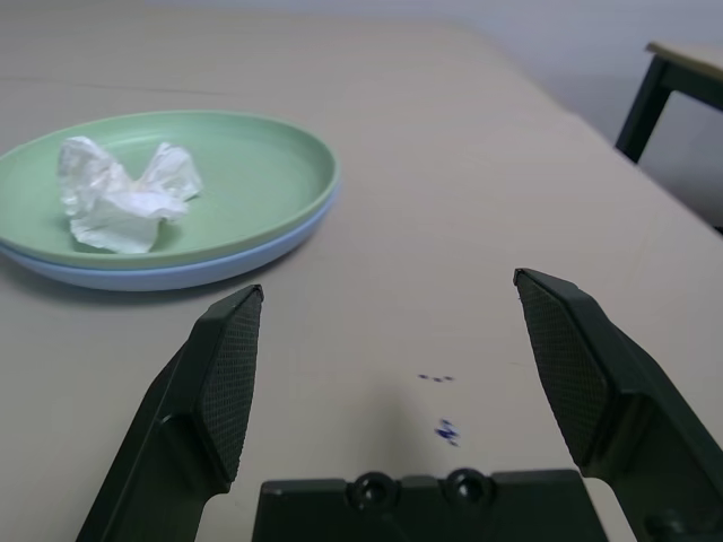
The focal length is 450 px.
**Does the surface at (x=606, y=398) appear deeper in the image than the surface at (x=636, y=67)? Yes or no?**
No

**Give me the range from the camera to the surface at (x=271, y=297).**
235 millimetres

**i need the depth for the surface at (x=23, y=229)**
236 millimetres

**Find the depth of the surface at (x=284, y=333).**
216 millimetres

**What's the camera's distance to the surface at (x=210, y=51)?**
633 millimetres

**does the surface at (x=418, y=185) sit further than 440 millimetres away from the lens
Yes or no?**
No

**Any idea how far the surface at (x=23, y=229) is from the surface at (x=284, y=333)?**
155 millimetres

